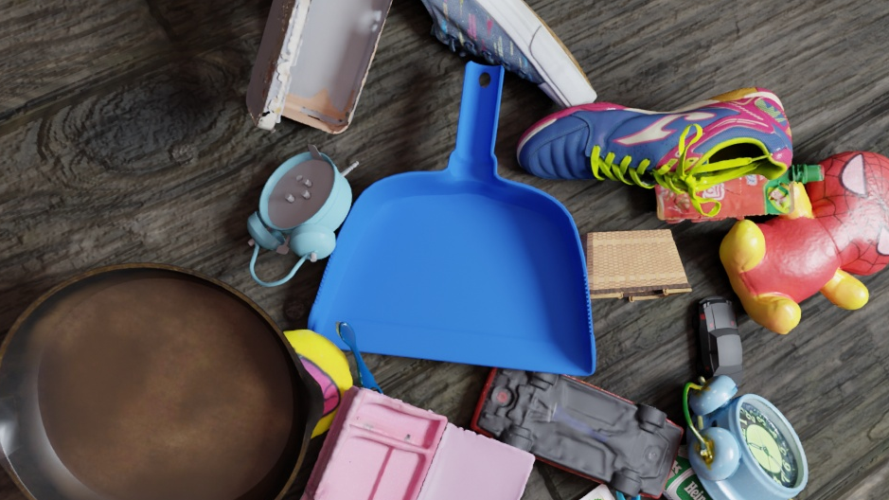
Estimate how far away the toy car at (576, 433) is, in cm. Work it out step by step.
Endpoints: (482, 390), (672, 464)
Actual span ≈ 18.5 cm
Span in pixels = √((672 - 482)² + (464 - 390)²) = 204 px
Focal length ≈ 870 px
Distance from the camera = focal length · actual span / span in pixels = 870 · 18.5 / 204 = 78.9 cm
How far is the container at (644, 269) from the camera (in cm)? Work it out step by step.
Endpoints: (586, 265), (683, 265)
Actual span ≈ 9.0 cm
Span in pixels = 683 - 586 = 97 px
Distance from the camera = focal length · actual span / span in pixels = 870 · 9.0 / 97 = 80.7 cm
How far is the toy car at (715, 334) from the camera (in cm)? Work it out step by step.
Endpoints: (714, 295), (722, 375)
Actual span ≈ 7.8 cm
Span in pixels = √((722 - 714)² + (375 - 295)²) = 80 px
Distance from the camera = focal length · actual span / span in pixels = 870 · 7.8 / 80 = 84.8 cm
